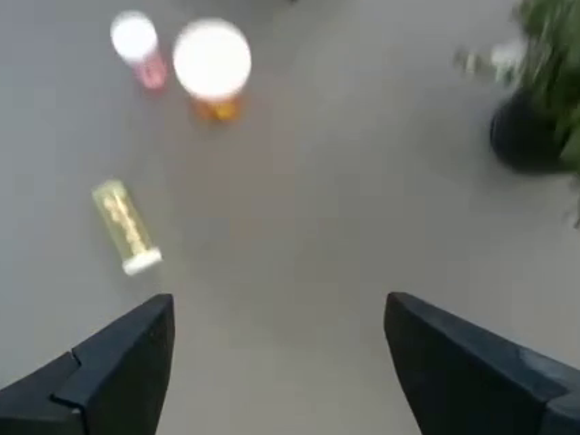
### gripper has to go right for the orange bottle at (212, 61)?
no

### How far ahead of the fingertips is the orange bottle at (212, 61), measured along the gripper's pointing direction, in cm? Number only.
18.0

